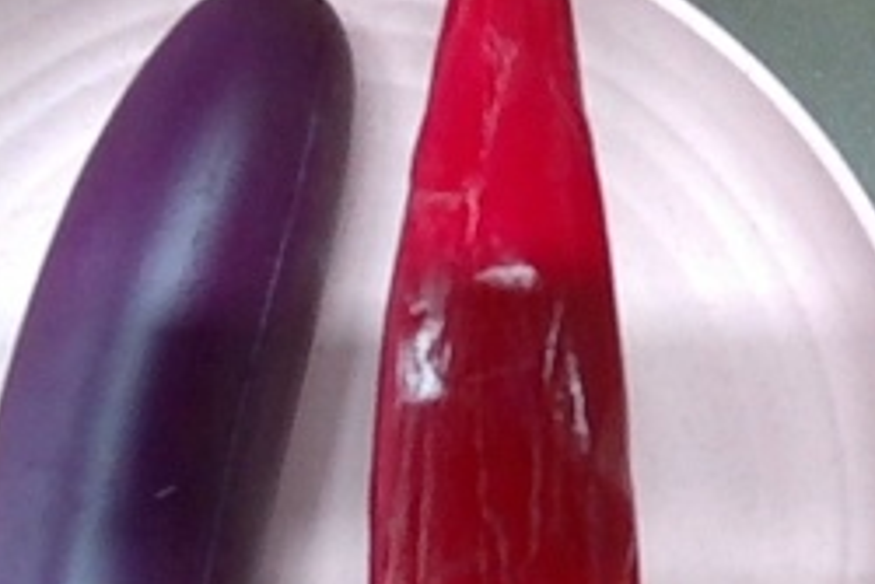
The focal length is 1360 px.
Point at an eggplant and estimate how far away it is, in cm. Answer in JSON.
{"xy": [148, 400], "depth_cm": 18.1}
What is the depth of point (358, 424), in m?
0.218
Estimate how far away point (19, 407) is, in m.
0.184
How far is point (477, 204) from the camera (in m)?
0.127
